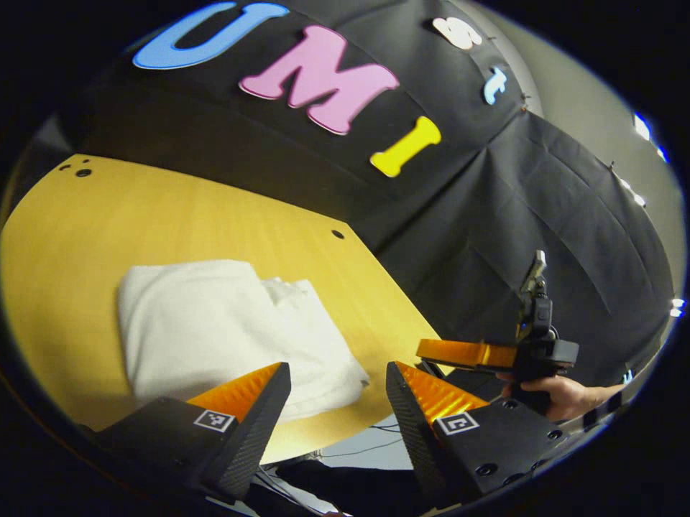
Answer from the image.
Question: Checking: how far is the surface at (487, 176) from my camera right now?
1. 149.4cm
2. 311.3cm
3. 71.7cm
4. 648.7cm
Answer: 3

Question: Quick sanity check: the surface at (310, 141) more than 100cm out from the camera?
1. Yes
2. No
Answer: 2

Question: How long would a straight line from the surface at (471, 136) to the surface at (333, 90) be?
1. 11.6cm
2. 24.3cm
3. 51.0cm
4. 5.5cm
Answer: 3

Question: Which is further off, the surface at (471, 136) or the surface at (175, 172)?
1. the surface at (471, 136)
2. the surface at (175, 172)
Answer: 1

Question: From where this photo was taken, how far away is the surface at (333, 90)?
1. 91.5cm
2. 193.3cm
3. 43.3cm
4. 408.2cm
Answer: 3

